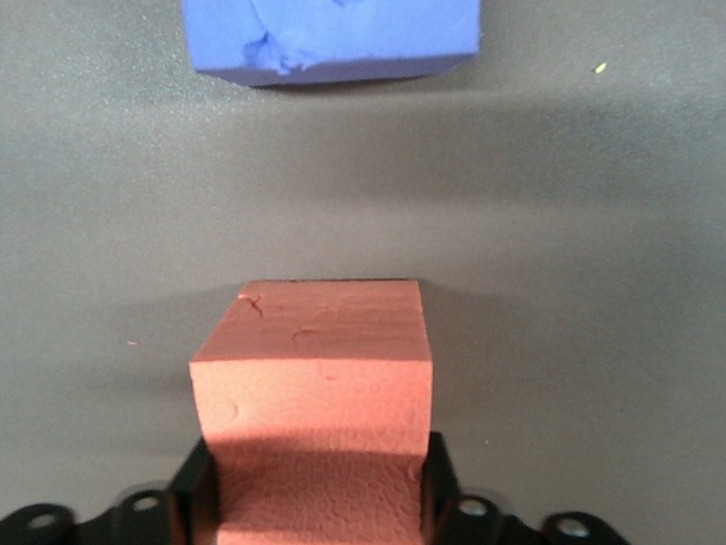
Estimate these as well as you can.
depth of pixel 255,374
(A) 7.7 centimeters (B) 38.7 centimeters (C) 13.2 centimeters (D) 22.6 centimeters

C

I want to know how far pixel 230,498 is from the camera.
(A) 8.0 centimeters (B) 14.5 centimeters

B

Who's farther from the camera here, pixel 447,32 or pixel 0,482?
(A) pixel 0,482 (B) pixel 447,32

A

Compare the depth of pixel 470,509 and pixel 531,18; which is closer to the camera?
(A) pixel 531,18 (B) pixel 470,509

B

Depth of pixel 181,389 from the viewer?
(A) 94.8 centimeters (B) 19.9 centimeters (C) 43.4 centimeters

B

